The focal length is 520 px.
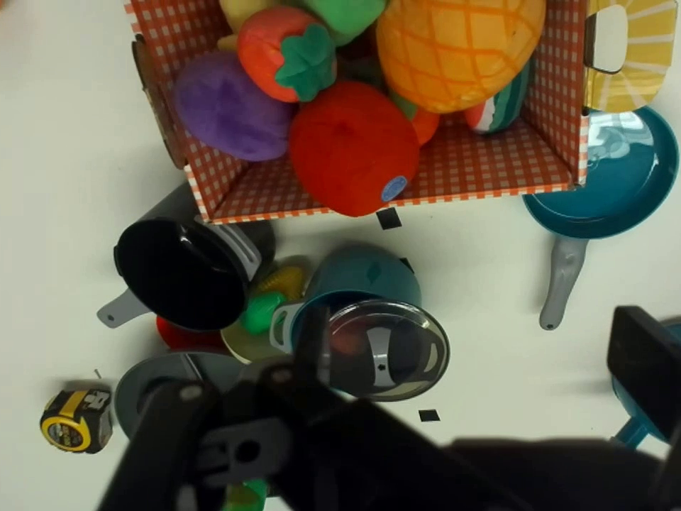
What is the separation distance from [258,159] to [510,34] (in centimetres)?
16.6

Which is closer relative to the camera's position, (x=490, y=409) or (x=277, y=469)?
(x=277, y=469)

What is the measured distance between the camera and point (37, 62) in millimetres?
451

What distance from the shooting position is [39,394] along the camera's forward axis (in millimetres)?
672

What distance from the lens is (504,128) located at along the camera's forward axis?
0.383m

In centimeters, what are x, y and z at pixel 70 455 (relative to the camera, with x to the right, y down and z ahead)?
(-36.8, 27.4, 73.0)

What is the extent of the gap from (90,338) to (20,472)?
324 mm

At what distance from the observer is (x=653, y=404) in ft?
0.427

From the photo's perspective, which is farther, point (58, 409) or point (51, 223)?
point (58, 409)

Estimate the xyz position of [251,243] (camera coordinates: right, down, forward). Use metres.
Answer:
(-0.068, -0.009, 0.403)

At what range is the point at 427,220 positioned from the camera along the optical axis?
462 millimetres

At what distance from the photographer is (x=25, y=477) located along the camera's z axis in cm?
77.6

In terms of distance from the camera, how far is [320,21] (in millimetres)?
282

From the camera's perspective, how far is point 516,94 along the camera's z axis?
1.126 ft

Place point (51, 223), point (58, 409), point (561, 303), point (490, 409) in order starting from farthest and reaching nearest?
1. point (58, 409)
2. point (490, 409)
3. point (51, 223)
4. point (561, 303)

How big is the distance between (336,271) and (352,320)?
2.05 inches

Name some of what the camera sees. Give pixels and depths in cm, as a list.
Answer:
- lid (411, 355): 43.5 cm
- pan (611, 205): 41.8 cm

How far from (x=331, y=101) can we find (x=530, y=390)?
0.403m
